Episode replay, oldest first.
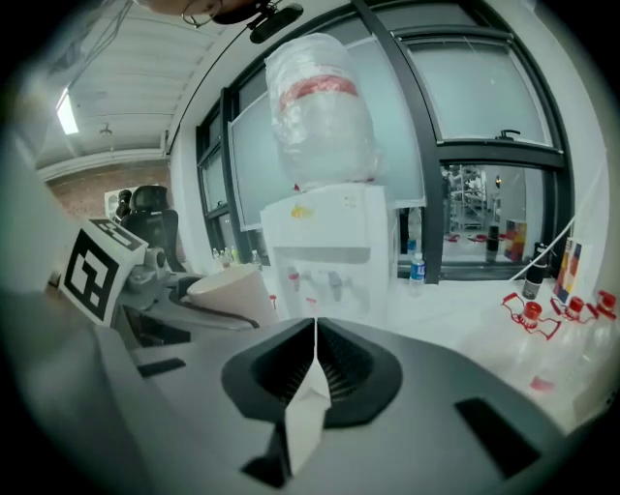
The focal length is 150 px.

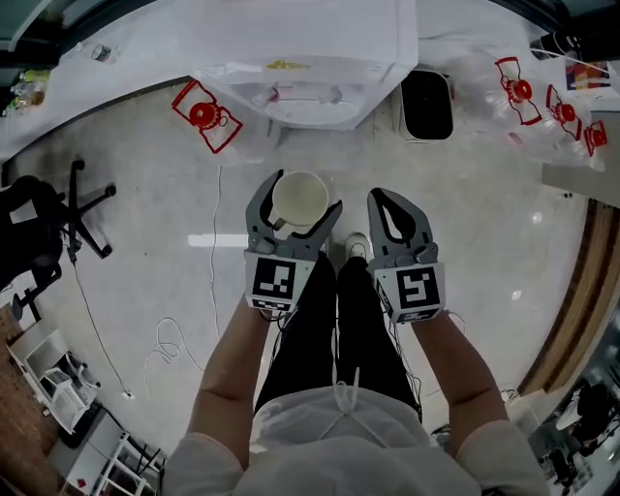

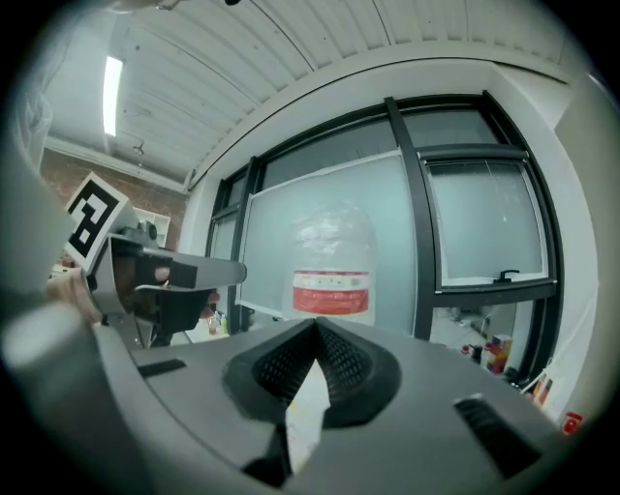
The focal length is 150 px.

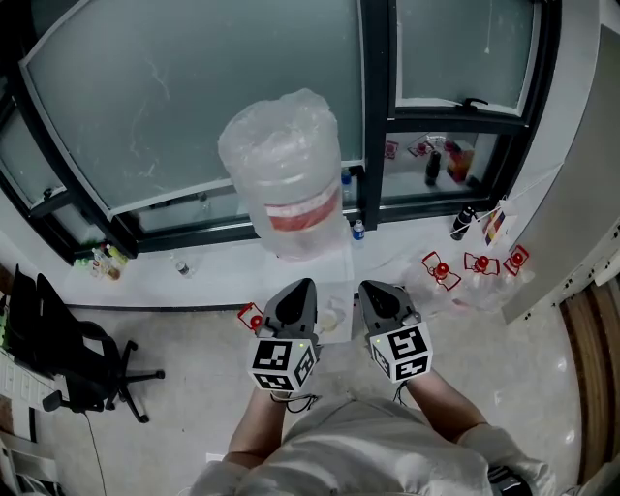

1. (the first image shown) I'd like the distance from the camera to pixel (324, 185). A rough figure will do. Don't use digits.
thirty-three centimetres
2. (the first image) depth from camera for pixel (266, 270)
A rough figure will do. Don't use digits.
one hundred twelve centimetres
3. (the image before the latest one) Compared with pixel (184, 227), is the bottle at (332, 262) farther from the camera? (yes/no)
no
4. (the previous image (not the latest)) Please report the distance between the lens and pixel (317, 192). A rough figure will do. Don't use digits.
one hundred eleven centimetres
